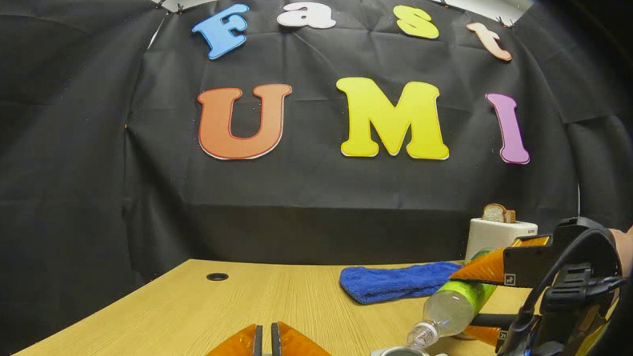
What's the distance from my viewpoint to the point at 148,129, in centimetres? Answer in a sentence.
=> From where the picture was taken, the point at 148,129 is about 70.2 cm away.
What's the distance from my viewpoint to the nappy blue cloth at 393,281, in centimetres? Answer in a sentence.
=> From where the picture was taken, the nappy blue cloth at 393,281 is about 45.3 cm away.
What's the distance from my viewpoint to the point at 415,67, in centimetres? Answer in a sentence.
=> From where the picture was taken, the point at 415,67 is about 78.5 cm away.
What's the distance from my viewpoint to the point at 247,237, in centimetres? Answer in a sentence.
=> From where the picture was taken, the point at 247,237 is about 68.9 cm away.
What's the distance from my viewpoint to the point at 268,212, in centimetres? Answer in a sentence.
=> From where the picture was taken, the point at 268,212 is about 69.6 cm away.
What's the distance from my viewpoint to the point at 195,58, in centimetres? Answer in a sentence.
=> From where the picture was taken, the point at 195,58 is about 80.1 cm away.
How far away does the point at 322,291 sit from the point where this was shot, in centimetres? Answer in a sentence.
=> Along the camera's viewing axis, the point at 322,291 is 47.7 cm out.
How long would a straight line from the point at 415,67 to the nappy blue cloth at 393,281 be, in centimetres? Answer in a sentence.
=> Taking depth into account, the point at 415,67 and the nappy blue cloth at 393,281 are 77.9 cm apart.
